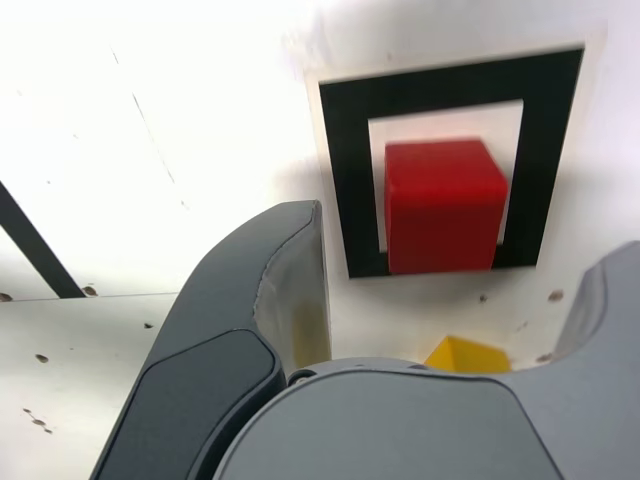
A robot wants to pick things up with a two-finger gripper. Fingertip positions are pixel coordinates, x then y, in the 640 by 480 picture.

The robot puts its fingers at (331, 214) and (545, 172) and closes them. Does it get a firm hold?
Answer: Yes

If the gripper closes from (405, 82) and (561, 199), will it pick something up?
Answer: No

